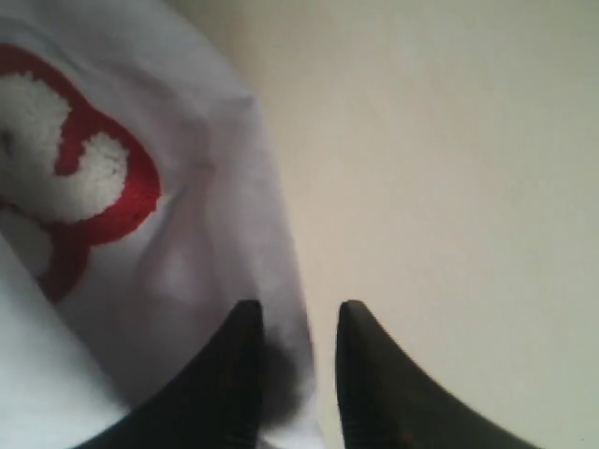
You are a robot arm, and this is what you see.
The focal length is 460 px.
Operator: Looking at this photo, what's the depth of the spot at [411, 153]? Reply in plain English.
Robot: I'd say 0.161 m.
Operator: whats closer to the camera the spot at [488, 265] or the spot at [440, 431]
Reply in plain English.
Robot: The spot at [440, 431] is the nearer one.
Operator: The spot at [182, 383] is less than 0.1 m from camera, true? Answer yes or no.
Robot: yes
